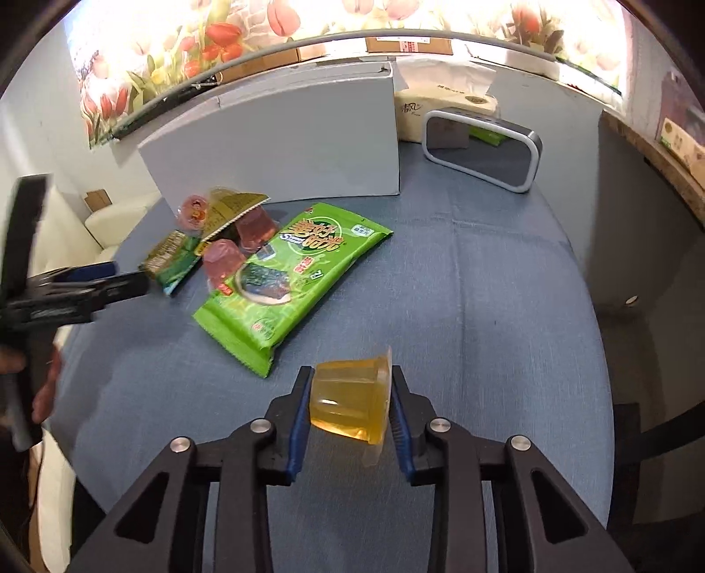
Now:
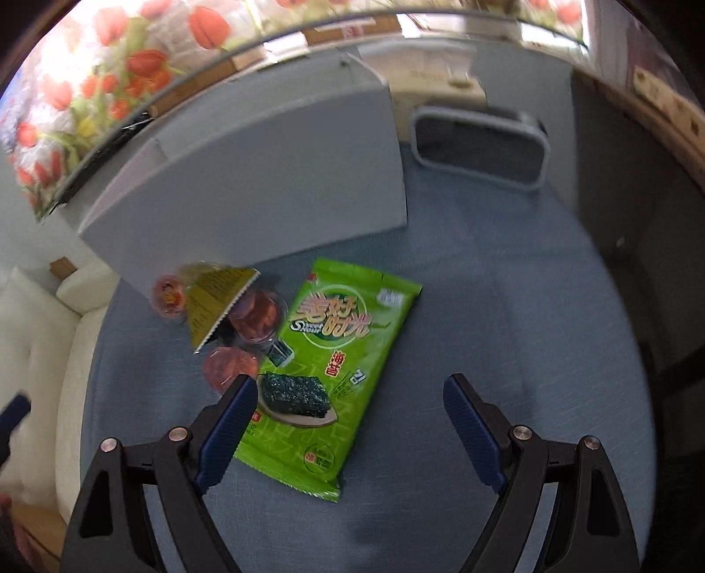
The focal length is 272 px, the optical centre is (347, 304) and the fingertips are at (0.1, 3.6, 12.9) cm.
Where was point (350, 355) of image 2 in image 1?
[317, 261]
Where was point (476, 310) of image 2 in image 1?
[435, 257]
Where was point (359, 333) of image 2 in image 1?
[329, 248]
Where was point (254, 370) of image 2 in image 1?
[241, 261]
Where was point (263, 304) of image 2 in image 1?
[266, 223]
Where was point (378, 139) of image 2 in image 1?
[384, 117]
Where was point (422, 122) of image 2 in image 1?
[431, 121]
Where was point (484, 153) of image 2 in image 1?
[488, 163]
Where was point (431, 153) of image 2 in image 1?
[440, 153]
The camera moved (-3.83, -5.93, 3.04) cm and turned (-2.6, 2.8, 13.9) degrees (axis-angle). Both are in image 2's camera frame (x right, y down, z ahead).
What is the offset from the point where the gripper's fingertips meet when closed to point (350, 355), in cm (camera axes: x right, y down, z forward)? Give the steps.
In image 1: (317, 261)
Lens distortion: small
Corrected for the turn = (317, 261) rotated by (2.6, -2.8, -13.9) degrees = (292, 258)
Parallax in y = 258 − 355 = -97 px
Pixels from centre = 258 − 304 = -46 px
Depth = (focal length × move down − pixels from centre × move ahead) ÷ parallax = (272 × (-5.93) − (-46) × 3.04) ÷ (-97) = (-1612.96 − (-139.84)) ÷ (-97) = -1473.12 ÷ (-97) = 15.2 cm
Right of the camera = (x − centre x) × depth ÷ focal length = (350 − 347) × 15.2 ÷ 272 = 0.2 cm
Down from the camera = (y − centre y) × depth ÷ focal length = (355 − 304) × 15.2 ÷ 272 = 2.8 cm
Offset = (right, down, depth) − fingertips = (0.2, 2.8, 15.2) − (0.1, 3.6, 12.9) = (0.1, -0.8, 2.3) cm
Between the fingers? no
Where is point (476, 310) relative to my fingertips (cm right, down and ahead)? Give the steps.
In image 1: (435, 257)
Lens distortion: small
Corrected for the turn = (435, 257) rotated by (2.6, -2.8, -13.9) degrees = (406, 227)
Parallax in y = 227 − 310 = -83 px
Pixels from centre = 227 − 304 = -77 px
Depth = (focal length × move down − pixels from centre × move ahead) ÷ parallax = (272 × (-5.93) − (-77) × 3.04) ÷ (-83) = (-1612.96 − (-234.08)) ÷ (-83) = -1378.88 ÷ (-83) = 16.6 cm
Right of the camera ≈ 8.6 cm
Down from the camera ≈ 0.4 cm
Offset = (right, down, depth) − fingertips = (8.6, 0.4, 16.6) − (0.1, 3.6, 12.9) = (8.5, -3.2, 3.7) cm
Between the fingers? no
